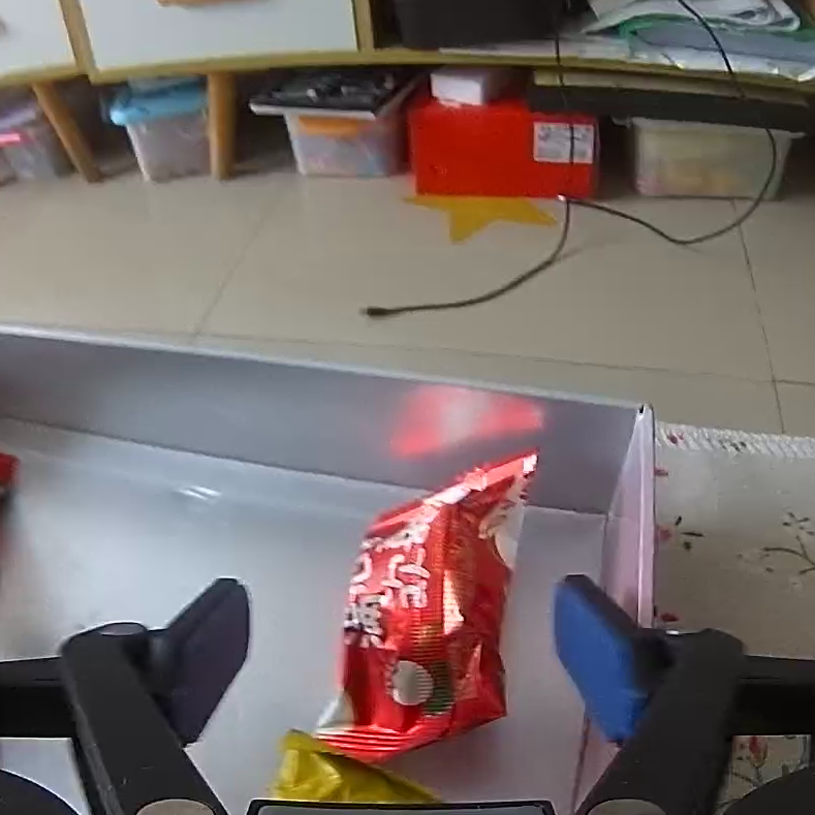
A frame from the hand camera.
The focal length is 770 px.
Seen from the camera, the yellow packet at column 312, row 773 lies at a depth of 148 millimetres.
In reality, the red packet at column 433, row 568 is 35 millimetres wide.
